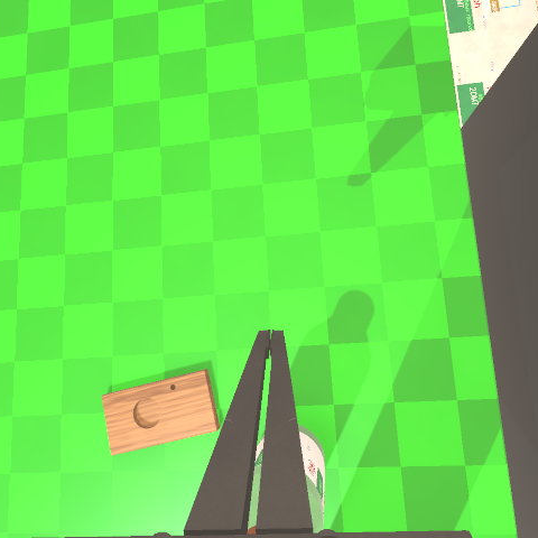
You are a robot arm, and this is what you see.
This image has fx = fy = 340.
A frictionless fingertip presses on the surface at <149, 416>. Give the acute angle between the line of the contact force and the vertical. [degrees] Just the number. 0
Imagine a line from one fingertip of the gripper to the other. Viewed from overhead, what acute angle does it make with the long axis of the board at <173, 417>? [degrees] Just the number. 13
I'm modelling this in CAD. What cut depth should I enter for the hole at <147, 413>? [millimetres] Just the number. 5
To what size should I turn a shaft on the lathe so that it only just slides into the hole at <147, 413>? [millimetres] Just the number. 26
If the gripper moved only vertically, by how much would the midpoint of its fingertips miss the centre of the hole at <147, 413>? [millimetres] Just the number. 150
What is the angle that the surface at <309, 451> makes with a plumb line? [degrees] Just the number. 0
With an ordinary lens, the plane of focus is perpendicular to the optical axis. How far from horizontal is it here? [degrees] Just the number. 12
